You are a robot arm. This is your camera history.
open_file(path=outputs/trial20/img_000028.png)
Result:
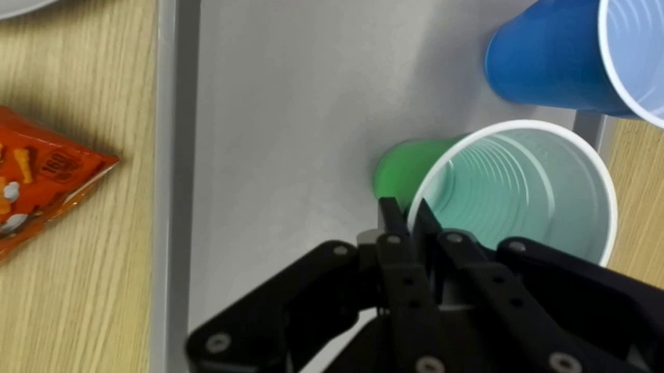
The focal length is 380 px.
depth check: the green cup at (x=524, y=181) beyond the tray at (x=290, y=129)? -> nope
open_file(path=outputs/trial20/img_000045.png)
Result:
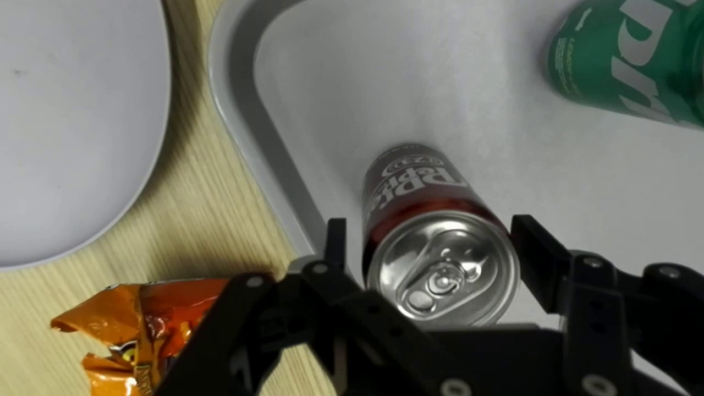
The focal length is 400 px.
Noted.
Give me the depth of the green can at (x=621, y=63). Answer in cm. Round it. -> 15 cm
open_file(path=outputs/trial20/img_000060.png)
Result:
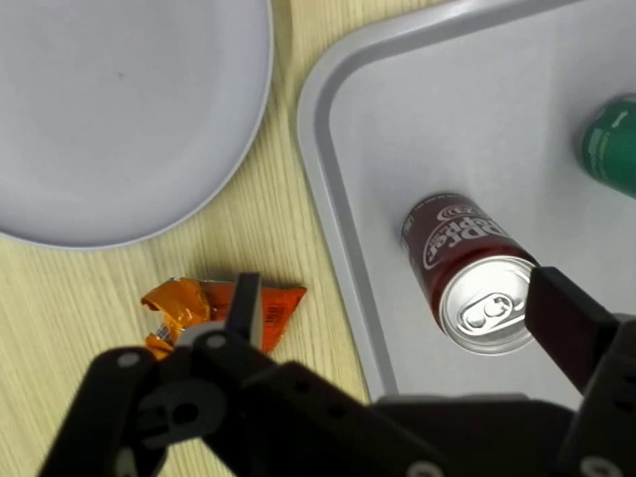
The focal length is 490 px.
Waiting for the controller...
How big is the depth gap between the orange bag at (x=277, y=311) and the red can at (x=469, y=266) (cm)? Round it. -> 10 cm
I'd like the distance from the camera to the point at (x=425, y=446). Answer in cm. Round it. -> 7 cm
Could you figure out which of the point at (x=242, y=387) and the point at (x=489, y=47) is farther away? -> the point at (x=489, y=47)
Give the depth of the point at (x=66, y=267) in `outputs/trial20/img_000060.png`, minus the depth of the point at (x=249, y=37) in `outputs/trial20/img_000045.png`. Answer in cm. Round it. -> 14 cm
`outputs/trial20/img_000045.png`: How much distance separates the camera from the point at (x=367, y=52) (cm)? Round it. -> 22 cm
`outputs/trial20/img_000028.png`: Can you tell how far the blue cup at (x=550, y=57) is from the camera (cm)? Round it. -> 19 cm
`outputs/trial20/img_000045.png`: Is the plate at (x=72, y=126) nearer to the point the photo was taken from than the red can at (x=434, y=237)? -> nope
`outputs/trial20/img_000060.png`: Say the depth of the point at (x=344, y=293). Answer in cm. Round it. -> 34 cm
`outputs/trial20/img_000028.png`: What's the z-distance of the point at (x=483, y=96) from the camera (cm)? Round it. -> 26 cm
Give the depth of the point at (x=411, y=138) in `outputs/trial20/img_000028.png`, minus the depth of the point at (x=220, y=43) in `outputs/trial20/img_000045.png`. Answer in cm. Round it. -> 6 cm
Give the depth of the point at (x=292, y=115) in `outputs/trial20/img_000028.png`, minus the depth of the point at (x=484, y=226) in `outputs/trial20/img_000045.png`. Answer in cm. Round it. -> 11 cm
